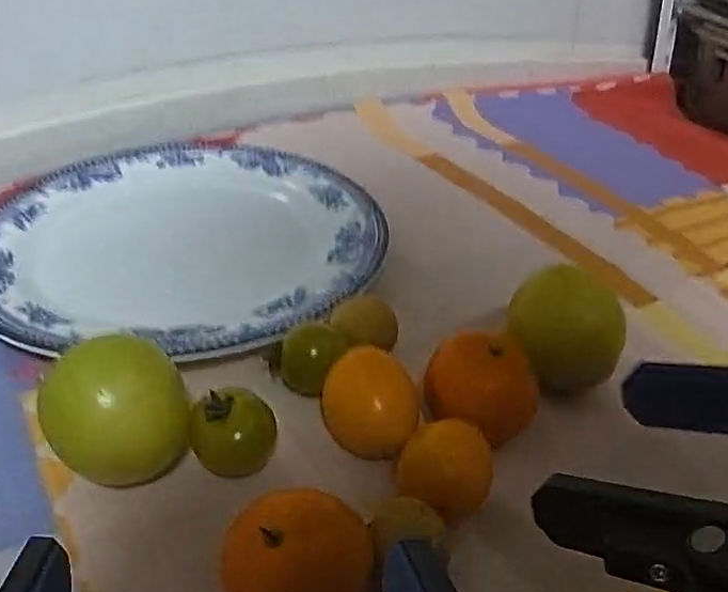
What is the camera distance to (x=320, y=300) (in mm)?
281

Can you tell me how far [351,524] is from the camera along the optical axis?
16.6cm

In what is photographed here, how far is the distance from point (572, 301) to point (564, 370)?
0.085ft

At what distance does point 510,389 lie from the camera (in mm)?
221

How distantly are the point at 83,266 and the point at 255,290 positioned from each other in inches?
3.65

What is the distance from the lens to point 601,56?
2.113 feet

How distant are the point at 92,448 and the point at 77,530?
0.032 m

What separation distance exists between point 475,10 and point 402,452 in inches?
18.15

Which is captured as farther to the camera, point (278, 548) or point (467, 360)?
point (467, 360)

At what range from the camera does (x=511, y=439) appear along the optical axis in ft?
0.783

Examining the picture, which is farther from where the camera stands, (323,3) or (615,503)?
(323,3)

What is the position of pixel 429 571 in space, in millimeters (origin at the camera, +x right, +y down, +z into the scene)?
(12, 44, 101)

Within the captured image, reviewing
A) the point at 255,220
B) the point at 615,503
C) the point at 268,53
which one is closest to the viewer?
the point at 615,503

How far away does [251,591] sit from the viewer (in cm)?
15.1

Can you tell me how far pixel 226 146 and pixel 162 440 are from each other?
269 millimetres

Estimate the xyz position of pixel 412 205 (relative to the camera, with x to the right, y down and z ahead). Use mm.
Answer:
(30, -54, 390)

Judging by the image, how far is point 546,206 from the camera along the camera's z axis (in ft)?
1.350

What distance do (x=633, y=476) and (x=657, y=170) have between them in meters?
0.349

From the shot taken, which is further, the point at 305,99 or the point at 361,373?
the point at 305,99

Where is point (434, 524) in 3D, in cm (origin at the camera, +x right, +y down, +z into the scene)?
(2.2, 6.4, 18.0)

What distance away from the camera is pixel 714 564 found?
0.100 metres

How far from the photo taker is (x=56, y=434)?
18.0 cm

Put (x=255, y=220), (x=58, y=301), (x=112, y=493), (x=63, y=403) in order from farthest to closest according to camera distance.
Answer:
(x=255, y=220)
(x=58, y=301)
(x=112, y=493)
(x=63, y=403)
